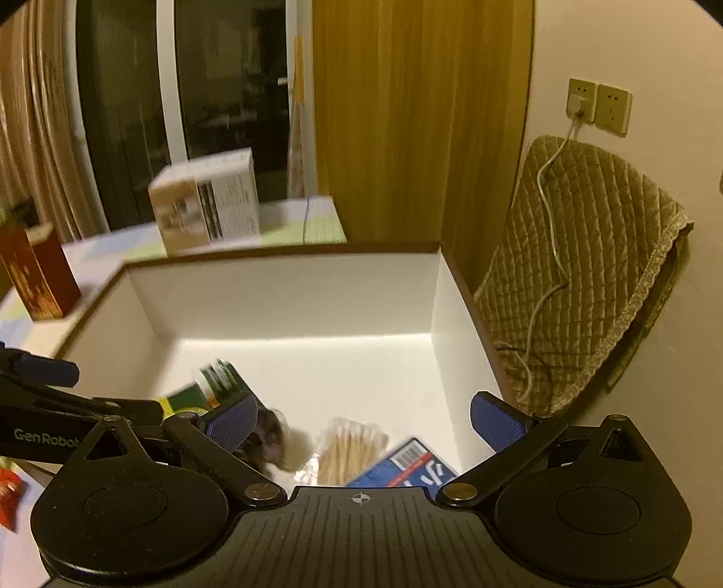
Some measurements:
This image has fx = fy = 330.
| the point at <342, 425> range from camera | 10.5 inches |
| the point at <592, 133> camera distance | 19.0 inches |
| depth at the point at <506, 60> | 22.3 inches |
